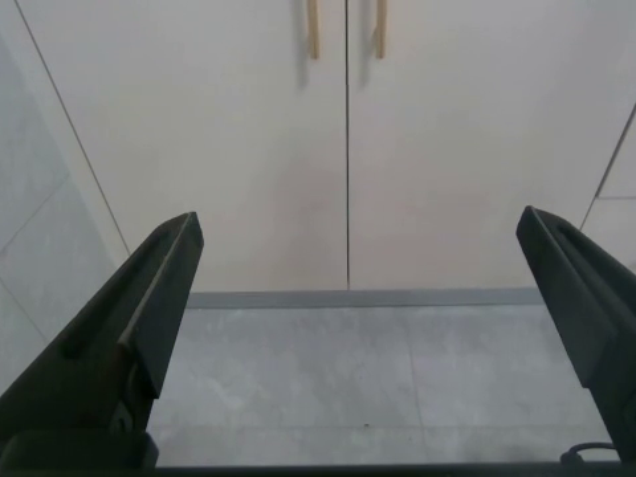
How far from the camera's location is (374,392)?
0.798 m

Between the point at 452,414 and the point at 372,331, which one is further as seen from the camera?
the point at 372,331

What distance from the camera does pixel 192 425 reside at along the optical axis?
752 millimetres

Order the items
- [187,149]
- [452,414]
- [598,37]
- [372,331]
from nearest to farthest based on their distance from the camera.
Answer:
[598,37]
[187,149]
[452,414]
[372,331]

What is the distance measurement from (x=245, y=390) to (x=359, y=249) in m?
0.341

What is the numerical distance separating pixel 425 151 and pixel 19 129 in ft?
1.825

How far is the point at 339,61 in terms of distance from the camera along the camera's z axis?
55.4 centimetres

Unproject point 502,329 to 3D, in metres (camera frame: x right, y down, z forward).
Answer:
(0.387, 0.191, 0.885)

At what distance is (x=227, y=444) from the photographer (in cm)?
72.7

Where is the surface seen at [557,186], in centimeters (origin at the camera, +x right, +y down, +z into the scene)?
(38.4, -8.4, 67.7)

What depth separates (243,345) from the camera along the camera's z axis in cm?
88.5

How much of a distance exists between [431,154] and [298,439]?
52.4 centimetres

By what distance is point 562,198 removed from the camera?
693 millimetres

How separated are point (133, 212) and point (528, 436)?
2.559 feet

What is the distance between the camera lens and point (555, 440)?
0.718 metres

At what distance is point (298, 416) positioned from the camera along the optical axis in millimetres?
766

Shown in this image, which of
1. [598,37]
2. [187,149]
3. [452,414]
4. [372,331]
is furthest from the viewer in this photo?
[372,331]

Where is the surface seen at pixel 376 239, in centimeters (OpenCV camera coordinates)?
(10.3, 0.2, 76.0)

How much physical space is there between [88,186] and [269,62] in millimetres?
359

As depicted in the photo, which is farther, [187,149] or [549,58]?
[187,149]

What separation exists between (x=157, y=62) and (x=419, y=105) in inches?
13.87

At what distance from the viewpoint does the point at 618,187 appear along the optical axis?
67.6 centimetres

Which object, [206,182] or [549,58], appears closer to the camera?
[549,58]
